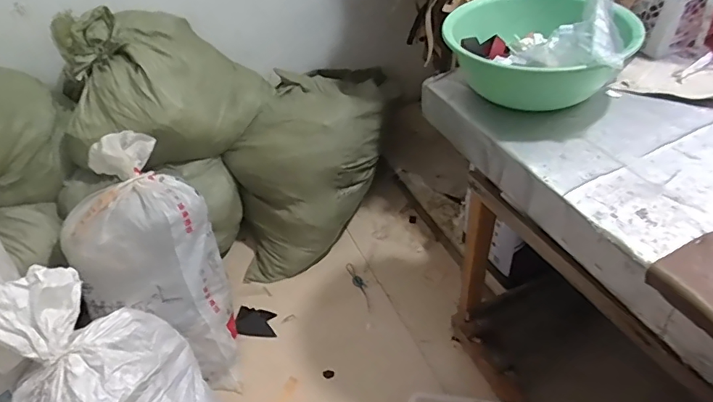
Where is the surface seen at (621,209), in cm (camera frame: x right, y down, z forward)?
(36.0, 1.1, 64.8)

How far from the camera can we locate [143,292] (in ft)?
3.915

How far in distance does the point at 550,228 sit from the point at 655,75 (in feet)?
1.320

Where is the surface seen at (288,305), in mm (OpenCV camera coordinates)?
(-205, 312, 1452)

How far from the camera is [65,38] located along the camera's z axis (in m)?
1.325

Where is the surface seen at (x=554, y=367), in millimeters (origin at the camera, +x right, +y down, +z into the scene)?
(523, 438, 1274)

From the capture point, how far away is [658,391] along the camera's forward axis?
3.781 ft

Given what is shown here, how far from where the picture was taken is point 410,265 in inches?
60.55

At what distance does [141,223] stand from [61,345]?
30.1cm

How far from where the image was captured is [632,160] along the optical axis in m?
0.706

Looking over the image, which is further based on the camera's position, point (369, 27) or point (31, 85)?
point (369, 27)

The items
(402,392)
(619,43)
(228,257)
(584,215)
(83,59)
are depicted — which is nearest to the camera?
(584,215)

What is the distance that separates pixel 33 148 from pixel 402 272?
1.120 metres

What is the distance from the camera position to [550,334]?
127.3 centimetres

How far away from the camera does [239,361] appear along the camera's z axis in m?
1.324

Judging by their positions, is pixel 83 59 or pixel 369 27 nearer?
pixel 83 59

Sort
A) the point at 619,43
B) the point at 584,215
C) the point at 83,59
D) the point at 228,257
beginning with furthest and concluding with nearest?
the point at 228,257 → the point at 83,59 → the point at 619,43 → the point at 584,215

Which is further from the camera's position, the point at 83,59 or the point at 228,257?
the point at 228,257

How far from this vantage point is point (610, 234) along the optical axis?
622 millimetres

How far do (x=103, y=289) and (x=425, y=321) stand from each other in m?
0.845

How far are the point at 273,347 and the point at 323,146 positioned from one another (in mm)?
589

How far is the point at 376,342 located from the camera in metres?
1.340

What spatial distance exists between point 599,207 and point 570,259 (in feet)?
0.394
